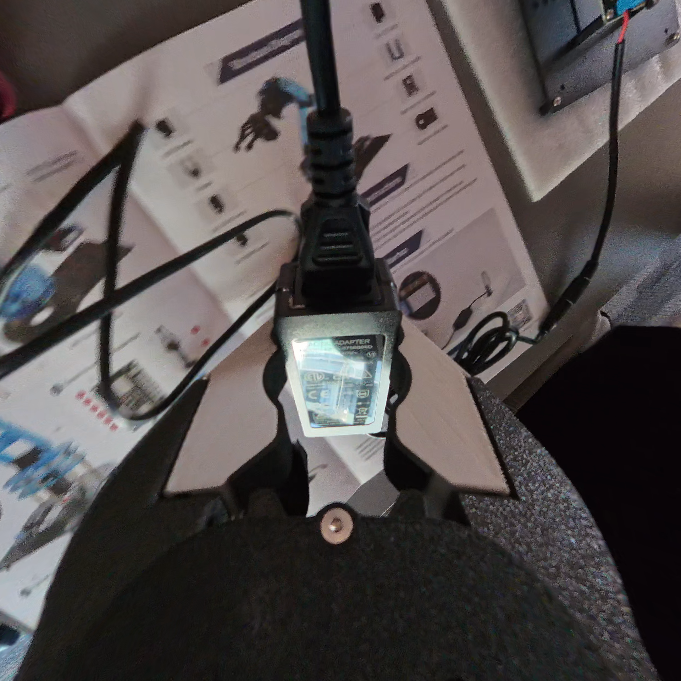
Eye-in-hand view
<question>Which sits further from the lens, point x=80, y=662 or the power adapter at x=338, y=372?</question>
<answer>the power adapter at x=338, y=372</answer>
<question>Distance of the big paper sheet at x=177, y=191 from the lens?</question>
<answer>roughly 15.8 centimeters</answer>
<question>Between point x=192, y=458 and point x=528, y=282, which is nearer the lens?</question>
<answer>point x=192, y=458</answer>
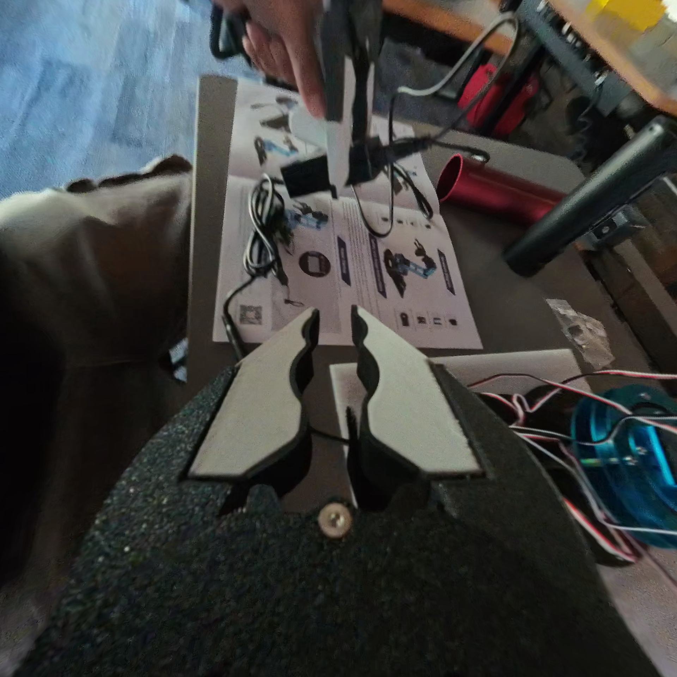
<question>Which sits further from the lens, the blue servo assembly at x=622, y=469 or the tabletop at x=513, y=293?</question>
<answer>the tabletop</answer>
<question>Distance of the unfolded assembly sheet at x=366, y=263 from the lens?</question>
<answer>roughly 33.0 centimeters</answer>
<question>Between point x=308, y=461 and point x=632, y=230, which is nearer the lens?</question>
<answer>point x=308, y=461</answer>
